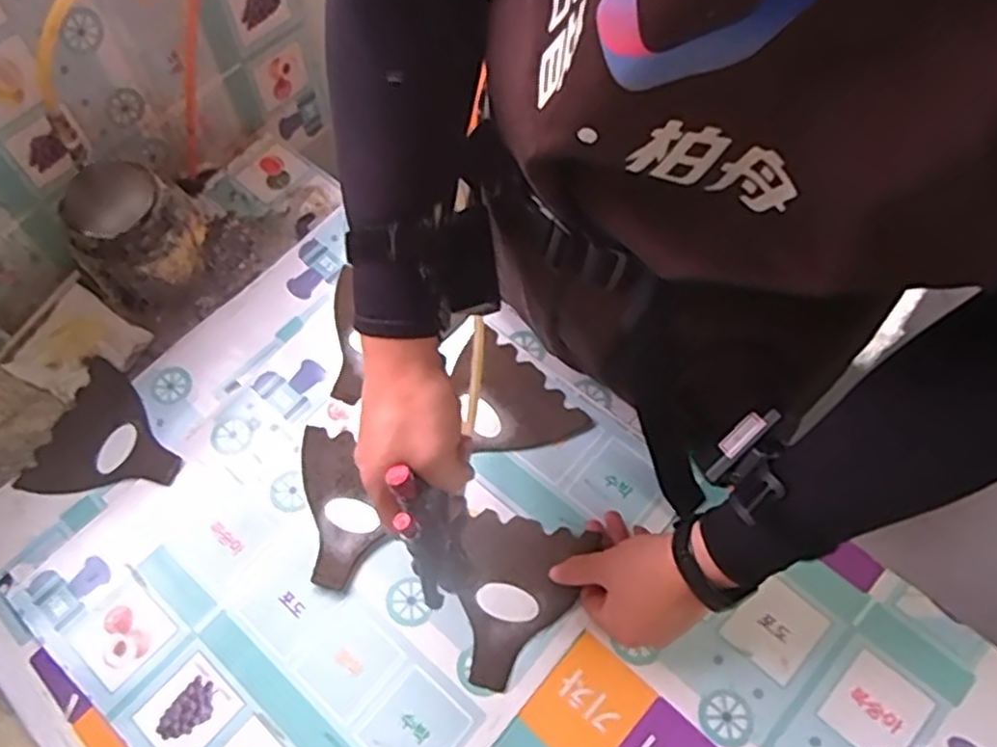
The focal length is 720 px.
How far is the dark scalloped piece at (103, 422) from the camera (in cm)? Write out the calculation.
Edges: (22, 471), (180, 470)
Real size: about 14.5 cm
Size in the image = sqrt((180 - 22)^2 + (471 - 470)^2) = 158 px
Distance from the camera = focal length * real size / size in the image = 720 * 14.5 / 158 = 66.1 cm
